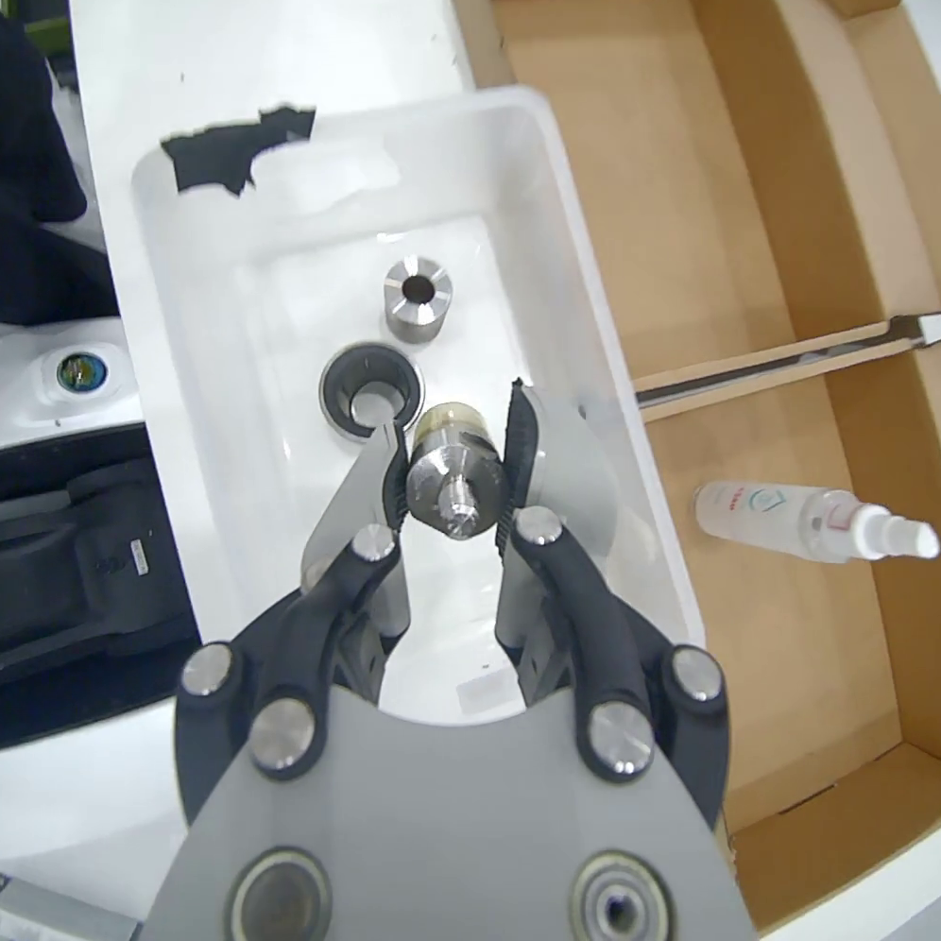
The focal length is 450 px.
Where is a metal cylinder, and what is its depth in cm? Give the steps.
Pixel: (418, 291)
Endpoints: (384, 299), (452, 299)
Span in pixels = 452 - 384 = 68 px
Actual span ≈ 3.7 cm
Distance from the camera = focal length * actual span / span in pixels = 450 * 3.7 / 68 = 24.5 cm
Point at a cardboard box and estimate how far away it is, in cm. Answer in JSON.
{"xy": [766, 156], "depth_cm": 32.3}
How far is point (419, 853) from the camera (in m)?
0.047
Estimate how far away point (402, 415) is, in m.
0.224
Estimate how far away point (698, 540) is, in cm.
31.1
